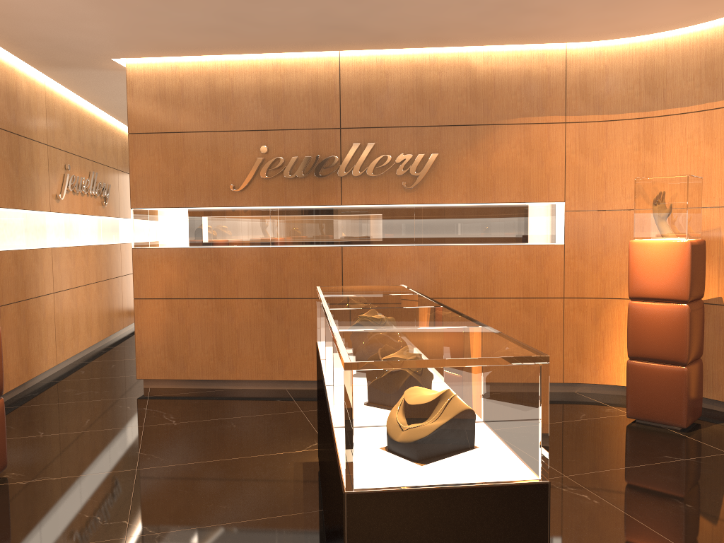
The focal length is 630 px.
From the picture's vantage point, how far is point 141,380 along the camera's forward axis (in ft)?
22.4

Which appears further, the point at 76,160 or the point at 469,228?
the point at 76,160

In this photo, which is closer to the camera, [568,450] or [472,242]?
[568,450]

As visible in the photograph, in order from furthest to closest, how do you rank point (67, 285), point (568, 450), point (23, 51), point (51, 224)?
point (67, 285) > point (51, 224) > point (23, 51) > point (568, 450)

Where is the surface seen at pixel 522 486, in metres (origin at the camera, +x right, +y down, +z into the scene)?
(0.47, 0.63, 1.83)

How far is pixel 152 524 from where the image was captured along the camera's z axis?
11.3 feet

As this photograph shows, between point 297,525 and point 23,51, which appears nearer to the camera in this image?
point 297,525

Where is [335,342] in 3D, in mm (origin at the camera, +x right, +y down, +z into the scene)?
(-91, 243, 2144)

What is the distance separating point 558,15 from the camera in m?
5.06

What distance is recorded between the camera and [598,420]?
5227mm

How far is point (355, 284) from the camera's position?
6.19 meters

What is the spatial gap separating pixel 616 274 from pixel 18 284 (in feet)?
19.1

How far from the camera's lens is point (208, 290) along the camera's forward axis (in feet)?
20.7

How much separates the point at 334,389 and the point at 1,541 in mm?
2275

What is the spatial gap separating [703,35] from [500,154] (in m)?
1.93

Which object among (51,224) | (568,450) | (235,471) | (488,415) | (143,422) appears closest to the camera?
(488,415)

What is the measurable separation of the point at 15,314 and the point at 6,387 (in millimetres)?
714

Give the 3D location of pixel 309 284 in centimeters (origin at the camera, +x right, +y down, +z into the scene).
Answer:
(-52, 13, 623)

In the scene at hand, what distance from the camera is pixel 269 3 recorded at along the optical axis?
186 inches

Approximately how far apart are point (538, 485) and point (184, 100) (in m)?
5.46

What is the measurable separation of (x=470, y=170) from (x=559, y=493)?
3.23 m

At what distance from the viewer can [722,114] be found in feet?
17.3

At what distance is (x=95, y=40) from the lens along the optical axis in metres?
5.57
